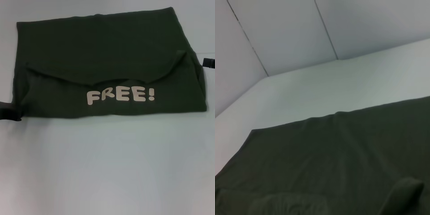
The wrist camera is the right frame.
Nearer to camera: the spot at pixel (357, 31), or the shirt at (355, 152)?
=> The shirt at (355, 152)
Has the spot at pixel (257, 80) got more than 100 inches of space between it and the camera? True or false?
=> False
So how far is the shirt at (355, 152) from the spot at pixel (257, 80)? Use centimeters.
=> 81.1 centimeters
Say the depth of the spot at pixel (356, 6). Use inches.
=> 34.4 inches
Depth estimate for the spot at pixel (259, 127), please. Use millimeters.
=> 768 millimeters
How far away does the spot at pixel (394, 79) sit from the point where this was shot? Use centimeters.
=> 68.2 centimeters
